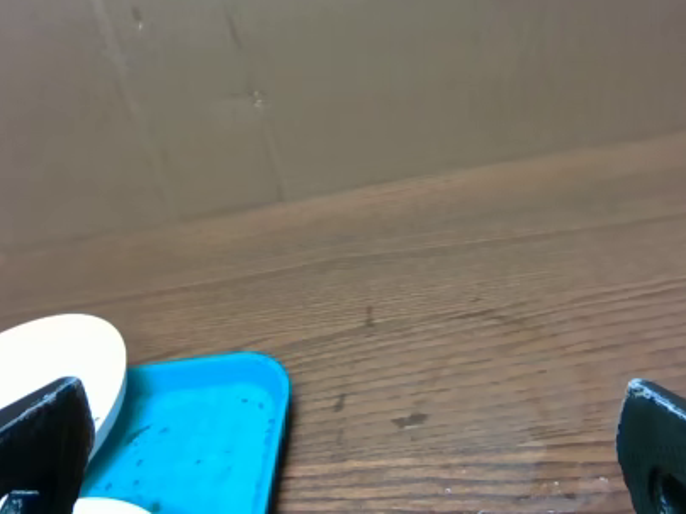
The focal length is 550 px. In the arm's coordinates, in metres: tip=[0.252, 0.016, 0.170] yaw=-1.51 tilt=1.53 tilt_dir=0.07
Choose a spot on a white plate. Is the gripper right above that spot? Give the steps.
White plate: at (68, 345)
Spot straight below the gripper: below the image
Offset right in the image: about -0.260 m
Offset up in the image: about 0.257 m
Image right, in the arm's axes = (cos(yaw), sin(yaw)) = (cos(-1.51), sin(-1.51)) = (0.061, -0.998)
Image up, in the arm's axes = (-sin(yaw), cos(yaw)) = (0.998, 0.061)
Move = offset right * image right + offset up * image up = -0.260 * (0.061, -0.998) + 0.257 * (0.998, 0.061) = (0.241, 0.275) m
New position = tip + move = (0.252, 0.016) + (0.241, 0.275) = (0.493, 0.291) m
Length of the move = sqrt(0.241^2 + 0.275^2) = 0.366 m
Lined up (within 0.02 m)? 0.366 >= 0.02, so no
